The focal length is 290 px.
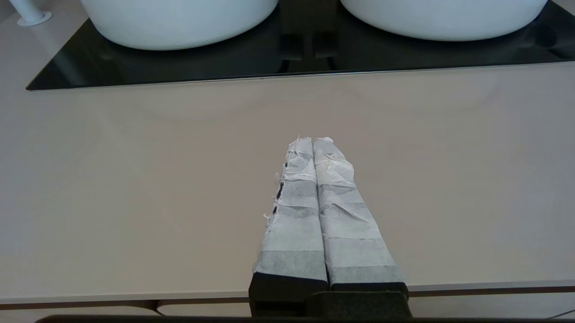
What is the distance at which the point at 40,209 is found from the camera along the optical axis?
10.67 inches

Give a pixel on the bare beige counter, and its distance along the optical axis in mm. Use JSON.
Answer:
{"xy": [134, 179], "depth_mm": 288}

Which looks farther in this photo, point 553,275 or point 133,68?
point 133,68

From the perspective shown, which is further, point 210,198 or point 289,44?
point 289,44

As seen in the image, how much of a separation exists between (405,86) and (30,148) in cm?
44.7

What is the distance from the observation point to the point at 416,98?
349mm

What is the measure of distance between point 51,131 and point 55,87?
0.316 ft

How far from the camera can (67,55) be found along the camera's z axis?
445mm

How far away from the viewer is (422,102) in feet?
1.129

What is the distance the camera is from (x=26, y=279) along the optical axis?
22.9 centimetres

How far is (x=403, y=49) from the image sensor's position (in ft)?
1.361

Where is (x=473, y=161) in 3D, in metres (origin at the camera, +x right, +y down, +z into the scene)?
(0.182, -0.004, 0.284)

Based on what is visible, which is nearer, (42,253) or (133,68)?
(42,253)

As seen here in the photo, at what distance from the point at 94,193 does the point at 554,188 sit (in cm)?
42.9

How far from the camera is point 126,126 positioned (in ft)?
1.110

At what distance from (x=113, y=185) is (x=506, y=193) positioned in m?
0.369

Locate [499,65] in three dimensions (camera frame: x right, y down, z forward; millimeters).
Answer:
(280, -133, 383)

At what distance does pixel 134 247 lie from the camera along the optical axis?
241 mm
